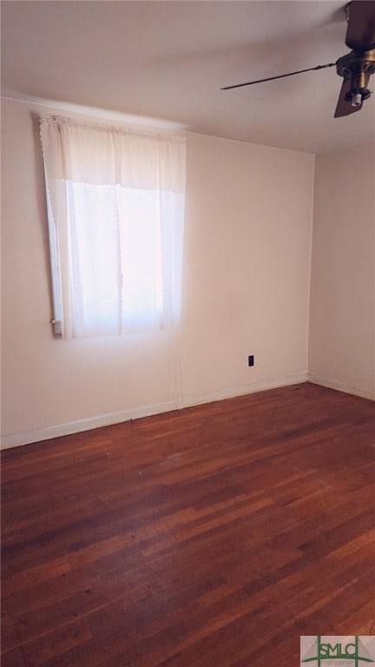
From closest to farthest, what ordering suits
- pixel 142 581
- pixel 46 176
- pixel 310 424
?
1. pixel 142 581
2. pixel 46 176
3. pixel 310 424

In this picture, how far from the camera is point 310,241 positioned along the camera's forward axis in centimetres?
430

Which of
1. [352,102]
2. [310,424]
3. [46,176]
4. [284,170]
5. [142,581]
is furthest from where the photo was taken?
[284,170]

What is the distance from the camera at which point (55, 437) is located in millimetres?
3084

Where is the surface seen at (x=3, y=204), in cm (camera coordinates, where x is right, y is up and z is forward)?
(-124, 87, 270)

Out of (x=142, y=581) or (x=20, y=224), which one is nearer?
(x=142, y=581)

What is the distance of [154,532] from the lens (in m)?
2.00

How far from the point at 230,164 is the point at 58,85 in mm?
1663

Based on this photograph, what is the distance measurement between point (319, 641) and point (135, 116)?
323 cm

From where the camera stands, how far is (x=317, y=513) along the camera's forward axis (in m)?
2.13

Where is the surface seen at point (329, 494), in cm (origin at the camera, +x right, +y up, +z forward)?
(81, -92, 230)

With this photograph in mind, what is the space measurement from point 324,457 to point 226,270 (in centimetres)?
184

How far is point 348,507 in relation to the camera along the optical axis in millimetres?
2174

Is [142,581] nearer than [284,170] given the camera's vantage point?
Yes

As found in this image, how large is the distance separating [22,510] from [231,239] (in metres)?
2.74

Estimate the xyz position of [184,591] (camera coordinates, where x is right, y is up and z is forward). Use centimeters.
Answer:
(-1, -105, 164)

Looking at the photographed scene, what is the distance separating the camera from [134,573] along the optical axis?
5.70 feet

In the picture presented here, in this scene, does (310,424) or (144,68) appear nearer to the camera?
(144,68)

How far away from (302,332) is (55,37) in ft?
11.3

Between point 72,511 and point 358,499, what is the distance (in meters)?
1.59

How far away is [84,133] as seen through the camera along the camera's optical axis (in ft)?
9.22

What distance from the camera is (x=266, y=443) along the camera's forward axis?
9.75 ft

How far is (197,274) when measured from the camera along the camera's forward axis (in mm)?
3592
